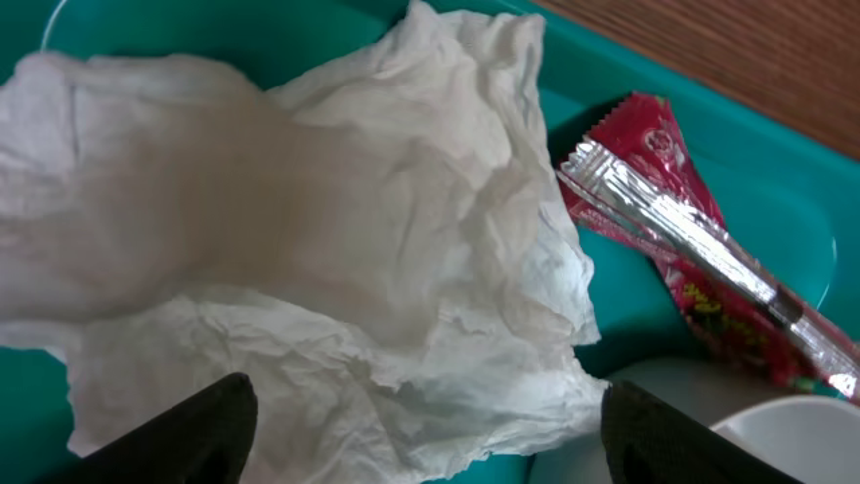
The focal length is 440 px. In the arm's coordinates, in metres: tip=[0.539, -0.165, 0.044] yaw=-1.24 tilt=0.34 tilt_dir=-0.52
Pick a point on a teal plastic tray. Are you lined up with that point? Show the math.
Teal plastic tray: at (784, 183)
Spot straight below the gripper: (412, 363)
Gap right in the picture ≈ 0.143 m
Gap up in the picture ≈ 0.041 m
Picture right, in the arm's axes = (cos(yaw), sin(yaw)) = (cos(-1.24), sin(-1.24)) = (0.325, -0.946)
Picture up, in the arm's axes = (-sin(yaw), cos(yaw)) = (0.946, 0.325)
Move = gap right × picture right + gap up × picture up = 0.143 × (0.325, -0.946) + 0.041 × (0.946, 0.325) = (0.085, -0.122) m
New position = tip + move = (0.539, -0.165) + (0.085, -0.122) = (0.624, -0.287) m
Distance to move = √(0.085² + (-0.122)²) = 0.149 m
Lined up (within 0.02 m)? 0.149 ≥ 0.02, so no
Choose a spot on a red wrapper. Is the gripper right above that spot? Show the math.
Red wrapper: at (637, 132)
Spot straight below the gripper: (412, 363)
Gap right in the picture ≈ 0.064 m
Gap up in the picture ≈ 0.057 m
Picture right, in the arm's axes = (cos(yaw), sin(yaw)) = (cos(-1.24), sin(-1.24)) = (0.325, -0.946)
Picture up, in the arm's axes = (-sin(yaw), cos(yaw)) = (0.946, 0.325)
Move = gap right × picture right + gap up × picture up = 0.064 × (0.325, -0.946) + 0.057 × (0.946, 0.325) = (0.075, -0.042) m
New position = tip + move = (0.539, -0.165) + (0.075, -0.042) = (0.614, -0.207) m
Distance to move = √(0.075² + (-0.042)²) = 0.086 m
Lined up (within 0.02 m)? 0.086 ≥ 0.02, so no
